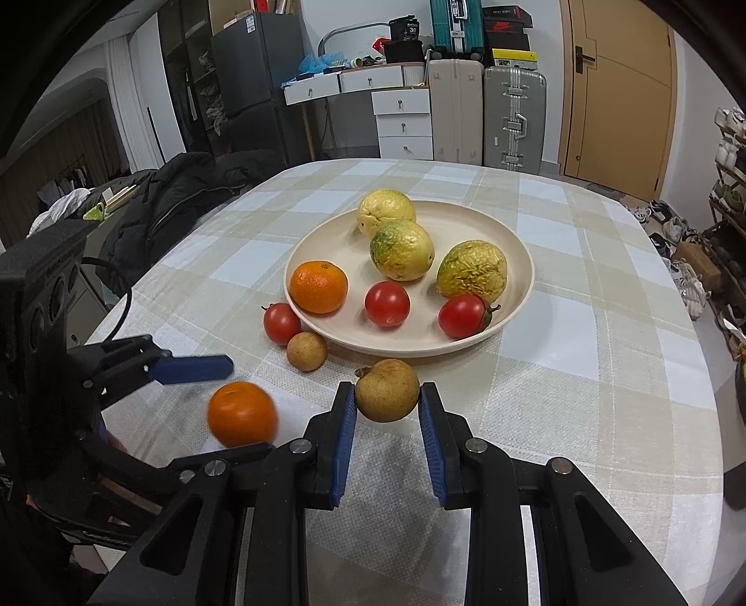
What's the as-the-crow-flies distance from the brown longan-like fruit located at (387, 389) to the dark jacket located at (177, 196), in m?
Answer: 0.800 m.
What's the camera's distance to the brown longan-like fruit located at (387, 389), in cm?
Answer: 10.9 cm.
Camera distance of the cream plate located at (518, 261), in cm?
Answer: 21.1 cm.
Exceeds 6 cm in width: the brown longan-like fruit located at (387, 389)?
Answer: No.
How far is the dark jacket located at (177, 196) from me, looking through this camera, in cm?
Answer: 55.5 cm.
